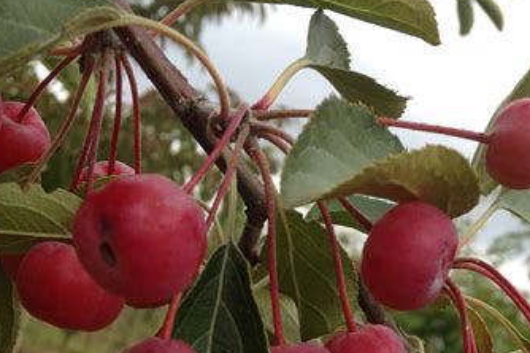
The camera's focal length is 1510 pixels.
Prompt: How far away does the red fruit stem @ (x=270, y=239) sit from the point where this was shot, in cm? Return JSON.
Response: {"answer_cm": 31.7}

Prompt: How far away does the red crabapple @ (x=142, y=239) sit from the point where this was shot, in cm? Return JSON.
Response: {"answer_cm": 27.4}

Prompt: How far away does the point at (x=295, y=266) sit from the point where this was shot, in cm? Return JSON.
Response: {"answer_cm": 34.8}

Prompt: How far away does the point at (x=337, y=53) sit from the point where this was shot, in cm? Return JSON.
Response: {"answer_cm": 36.7}

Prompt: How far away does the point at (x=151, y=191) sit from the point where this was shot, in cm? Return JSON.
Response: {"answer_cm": 27.8}

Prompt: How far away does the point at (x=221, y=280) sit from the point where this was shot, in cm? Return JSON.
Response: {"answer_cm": 31.4}

